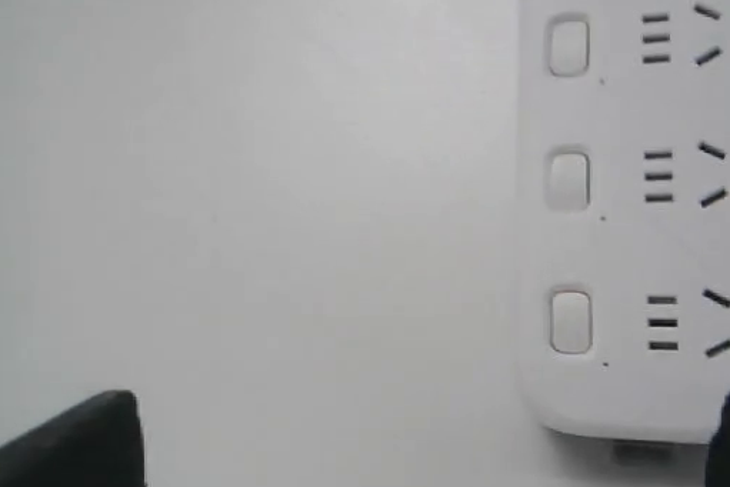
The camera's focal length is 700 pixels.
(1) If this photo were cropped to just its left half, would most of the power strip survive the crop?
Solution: no
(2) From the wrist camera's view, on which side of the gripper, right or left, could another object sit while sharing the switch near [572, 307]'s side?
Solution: right
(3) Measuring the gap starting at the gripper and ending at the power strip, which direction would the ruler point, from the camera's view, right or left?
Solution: right
